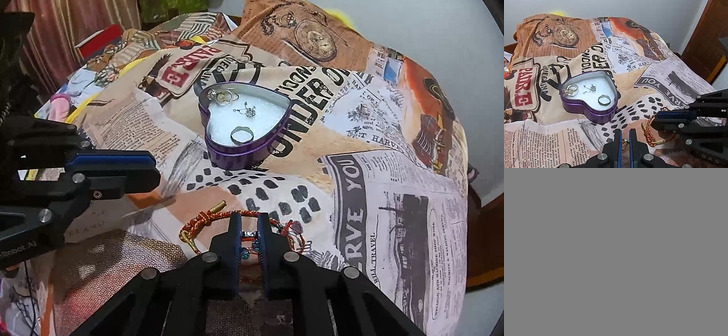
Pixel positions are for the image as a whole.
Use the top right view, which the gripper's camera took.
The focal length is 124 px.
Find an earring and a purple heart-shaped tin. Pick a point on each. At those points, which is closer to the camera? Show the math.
Earring: at (592, 88), depth ≈ 21.8 cm
Purple heart-shaped tin: at (577, 107), depth ≈ 18.9 cm
Depths: 18.9 < 21.8
Closer: purple heart-shaped tin
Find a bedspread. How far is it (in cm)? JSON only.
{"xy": [531, 132], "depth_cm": 14.1}
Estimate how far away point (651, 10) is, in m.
1.253
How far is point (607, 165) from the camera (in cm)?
7.4
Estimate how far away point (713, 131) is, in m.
0.099
